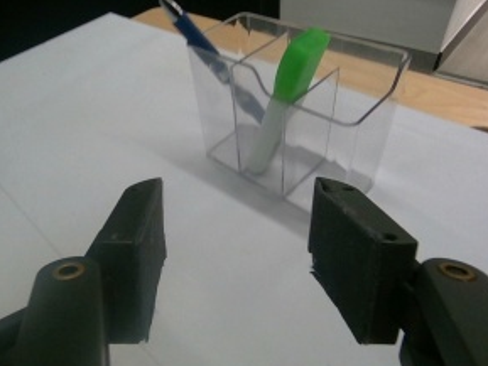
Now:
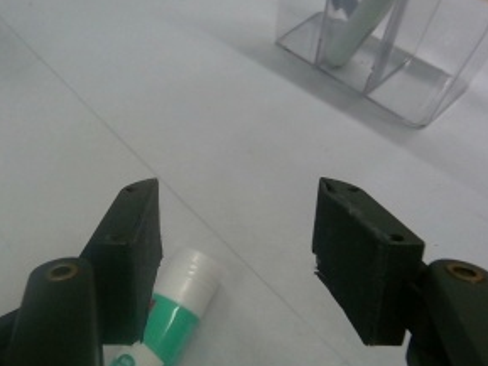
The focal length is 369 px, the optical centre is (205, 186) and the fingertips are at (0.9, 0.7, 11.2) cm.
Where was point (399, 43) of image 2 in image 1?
[309, 146]
